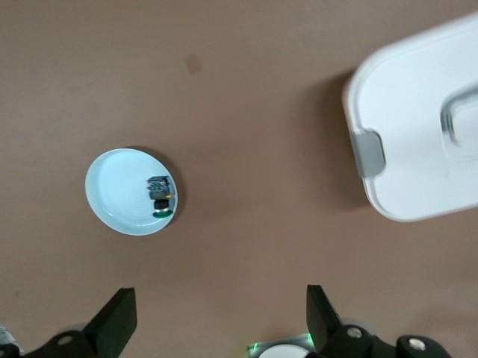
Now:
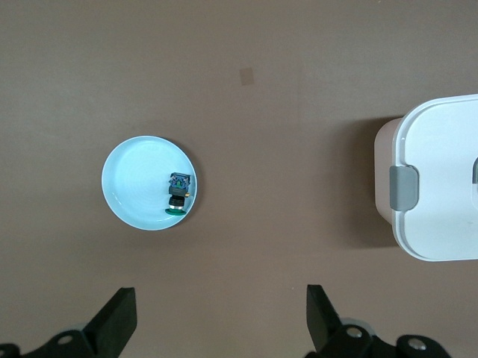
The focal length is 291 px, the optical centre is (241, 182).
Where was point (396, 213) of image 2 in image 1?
[366, 180]
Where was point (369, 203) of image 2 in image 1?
[351, 163]
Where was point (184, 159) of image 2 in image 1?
[157, 163]
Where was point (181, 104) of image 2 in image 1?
[138, 108]
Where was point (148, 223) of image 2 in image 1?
[142, 228]
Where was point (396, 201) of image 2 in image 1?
[362, 168]
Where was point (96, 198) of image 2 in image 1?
[90, 215]
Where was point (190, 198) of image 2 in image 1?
[173, 197]
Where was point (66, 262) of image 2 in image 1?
[84, 275]
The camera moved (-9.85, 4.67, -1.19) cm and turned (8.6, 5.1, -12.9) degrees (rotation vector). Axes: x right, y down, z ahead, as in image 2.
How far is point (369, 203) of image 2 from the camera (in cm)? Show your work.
Match in image 1: (351, 163)
Lens distortion: small
Corrected for the turn = (351, 163) rotated by (-8.6, -5.1, 12.9) degrees = (320, 228)
Parallax in x = 320 - 369 = -49 px
Pixels from centre = 320 - 241 = 79 px
Depth = (focal length × move right - pixels from centre × move ahead) / parallax = (291 × (-9.85) - 79 × (-1.19)) / (-49) = (-2866.35 - (-94.01)) / (-49) = -2772.34 / (-49) = 56.6 cm
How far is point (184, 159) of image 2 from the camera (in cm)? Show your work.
Match in image 1: (157, 163)
Lens distortion: small
Corrected for the turn = (157, 163) rotated by (-8.6, -5.1, 12.9) degrees = (130, 185)
Parallax in x = 130 - 184 = -54 px
Pixels from centre = 130 - 241 = -111 px
Depth = (focal length × move right - pixels from centre × move ahead) / parallax = (291 × (-9.85) - (-111) × (-1.19)) / (-54) = (-2866.35 - 132.09) / (-54) = -2998.44 / (-54) = 55.5 cm
